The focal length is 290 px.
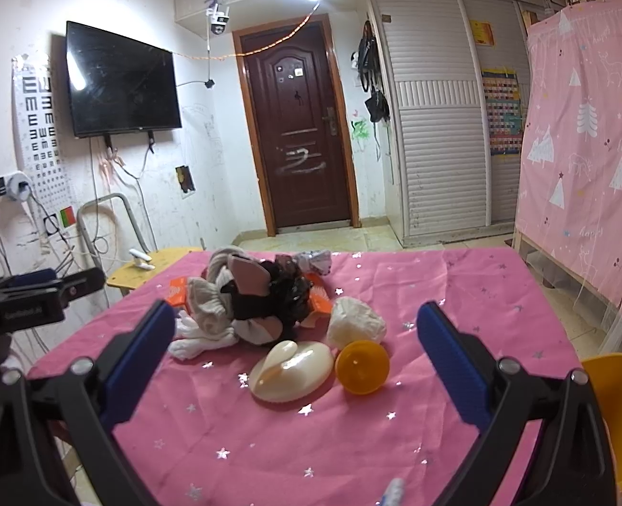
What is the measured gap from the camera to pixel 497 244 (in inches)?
75.93

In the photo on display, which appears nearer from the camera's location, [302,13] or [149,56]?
[149,56]

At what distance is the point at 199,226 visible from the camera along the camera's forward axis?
2062 mm

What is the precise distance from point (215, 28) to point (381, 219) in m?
2.191

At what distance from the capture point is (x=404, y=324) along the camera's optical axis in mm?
282

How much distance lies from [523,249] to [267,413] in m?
1.914

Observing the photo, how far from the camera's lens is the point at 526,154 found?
1310 millimetres

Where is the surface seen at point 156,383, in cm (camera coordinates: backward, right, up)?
(-23.2, -14.2, -12.7)

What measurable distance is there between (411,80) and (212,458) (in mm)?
2177

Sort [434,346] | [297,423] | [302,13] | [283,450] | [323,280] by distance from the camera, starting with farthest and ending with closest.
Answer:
[302,13], [323,280], [297,423], [283,450], [434,346]

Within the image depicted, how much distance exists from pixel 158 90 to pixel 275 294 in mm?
1722

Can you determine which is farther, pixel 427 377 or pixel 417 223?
pixel 417 223

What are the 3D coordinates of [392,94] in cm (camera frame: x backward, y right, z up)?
(-175.7, 57.6, 107.1)

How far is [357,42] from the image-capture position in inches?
82.27

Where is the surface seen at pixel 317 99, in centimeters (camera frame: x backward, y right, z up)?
(-242.2, 7.2, 139.0)

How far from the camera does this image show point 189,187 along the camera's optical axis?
1.946 m

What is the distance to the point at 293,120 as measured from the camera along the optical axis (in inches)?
98.97

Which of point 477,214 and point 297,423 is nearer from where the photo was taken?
point 297,423

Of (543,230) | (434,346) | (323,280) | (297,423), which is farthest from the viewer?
(543,230)

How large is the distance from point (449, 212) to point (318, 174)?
1.254m

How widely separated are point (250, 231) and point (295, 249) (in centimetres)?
64.5

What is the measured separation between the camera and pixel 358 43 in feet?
6.870

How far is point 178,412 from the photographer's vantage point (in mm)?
201
